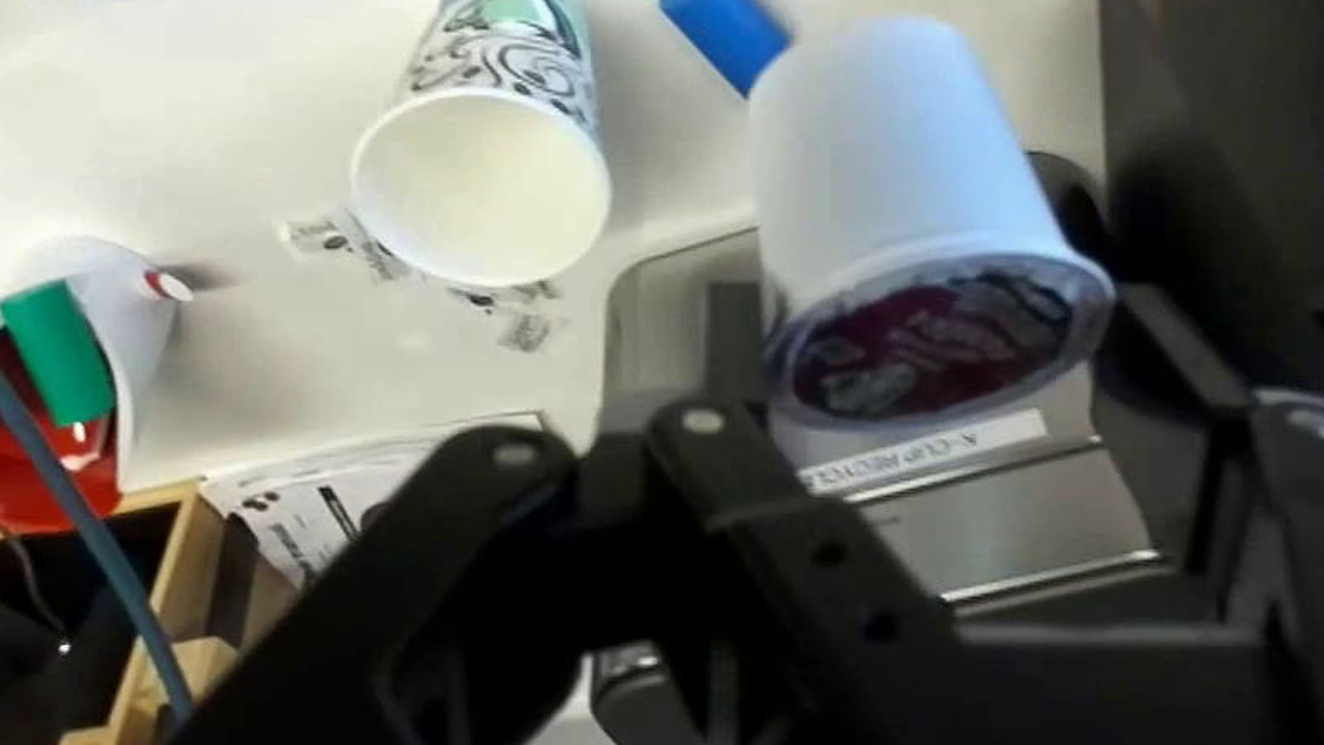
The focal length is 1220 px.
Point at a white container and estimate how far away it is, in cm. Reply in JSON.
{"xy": [943, 303], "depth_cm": 14.8}
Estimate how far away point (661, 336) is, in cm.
55.7
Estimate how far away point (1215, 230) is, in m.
0.399
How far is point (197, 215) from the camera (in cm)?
56.8
